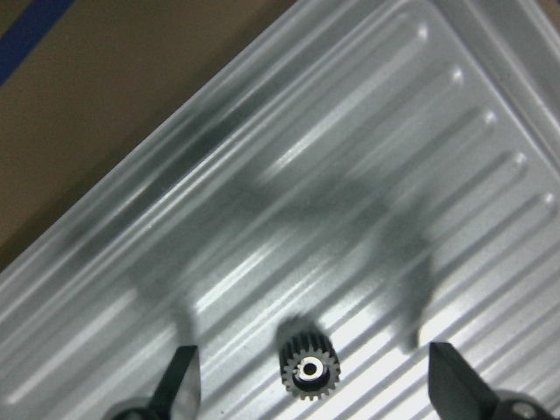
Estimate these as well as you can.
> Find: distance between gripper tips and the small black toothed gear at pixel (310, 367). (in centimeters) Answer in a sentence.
The separation between the fingertips and the small black toothed gear at pixel (310, 367) measures 1.5 centimeters.
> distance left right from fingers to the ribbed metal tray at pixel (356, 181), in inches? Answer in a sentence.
Laterally, the ribbed metal tray at pixel (356, 181) lies away from the gripper tips by 0.6 inches to the right.
